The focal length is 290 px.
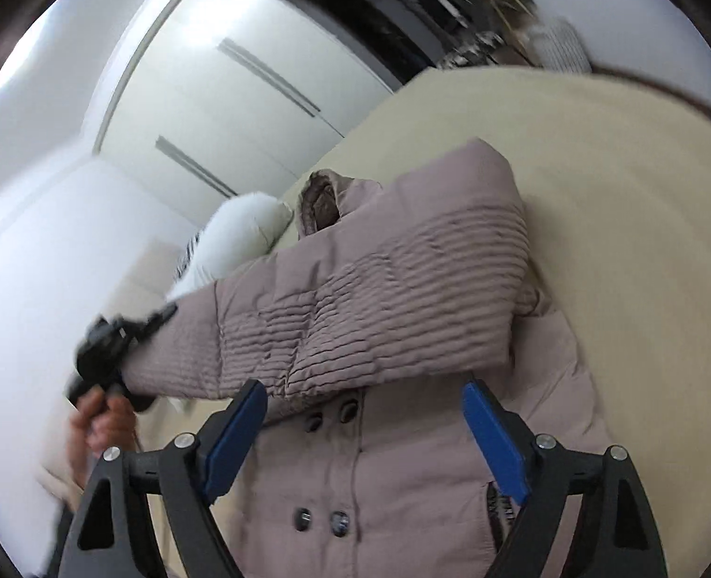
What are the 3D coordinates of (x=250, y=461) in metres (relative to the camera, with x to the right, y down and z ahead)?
(-0.144, 0.232, 0.321)

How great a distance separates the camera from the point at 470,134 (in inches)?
16.98

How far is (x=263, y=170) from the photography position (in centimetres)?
200.2

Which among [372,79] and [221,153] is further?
[221,153]

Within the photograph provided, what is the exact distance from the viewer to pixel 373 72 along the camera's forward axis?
1.56m

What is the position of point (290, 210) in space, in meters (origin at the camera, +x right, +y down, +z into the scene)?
(-0.239, -0.292, 1.020)

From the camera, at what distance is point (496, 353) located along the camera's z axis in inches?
5.59

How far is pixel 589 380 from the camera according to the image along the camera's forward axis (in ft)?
0.39

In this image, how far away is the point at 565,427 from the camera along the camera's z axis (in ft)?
0.38

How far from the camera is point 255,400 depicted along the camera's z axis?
99 mm

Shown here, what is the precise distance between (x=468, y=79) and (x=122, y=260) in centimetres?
217.2

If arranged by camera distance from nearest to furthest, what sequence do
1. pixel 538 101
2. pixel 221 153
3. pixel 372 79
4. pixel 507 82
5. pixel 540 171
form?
pixel 540 171 < pixel 538 101 < pixel 507 82 < pixel 372 79 < pixel 221 153

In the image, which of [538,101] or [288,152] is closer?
[538,101]

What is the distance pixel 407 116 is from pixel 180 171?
199.4cm

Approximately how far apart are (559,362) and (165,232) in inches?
98.20

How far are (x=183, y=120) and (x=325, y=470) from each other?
7.873ft

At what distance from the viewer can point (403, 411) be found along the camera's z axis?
210 mm

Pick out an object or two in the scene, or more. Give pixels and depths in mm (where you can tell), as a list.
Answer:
- white pillow (235,232): 912 mm
- mauve padded coat (409,471): 171 mm
- beige bed (620,204)
